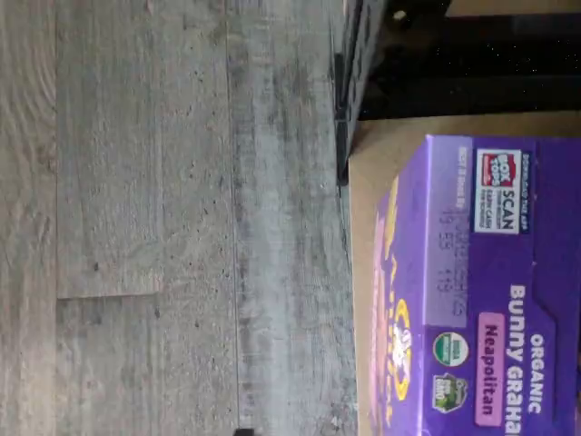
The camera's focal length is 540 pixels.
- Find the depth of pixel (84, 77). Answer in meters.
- 0.453 m
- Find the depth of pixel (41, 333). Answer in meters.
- 0.434 m
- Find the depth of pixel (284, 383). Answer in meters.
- 0.426 m
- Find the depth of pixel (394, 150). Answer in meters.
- 0.367 m
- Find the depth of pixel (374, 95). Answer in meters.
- 0.326 m
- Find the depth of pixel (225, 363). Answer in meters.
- 0.428 m
